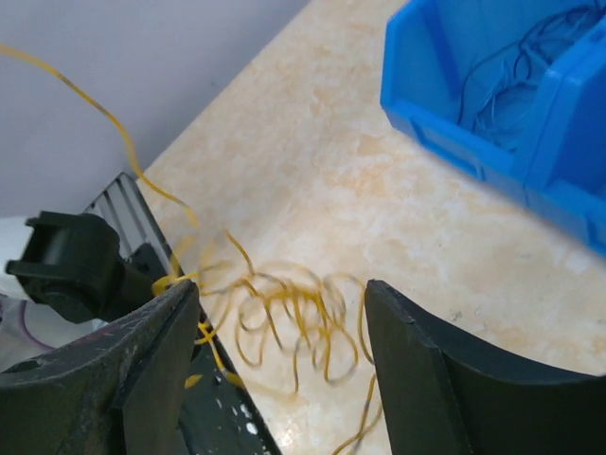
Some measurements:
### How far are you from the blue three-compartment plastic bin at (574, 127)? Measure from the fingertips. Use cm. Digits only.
19.1

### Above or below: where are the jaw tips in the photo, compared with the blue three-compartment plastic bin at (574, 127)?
below

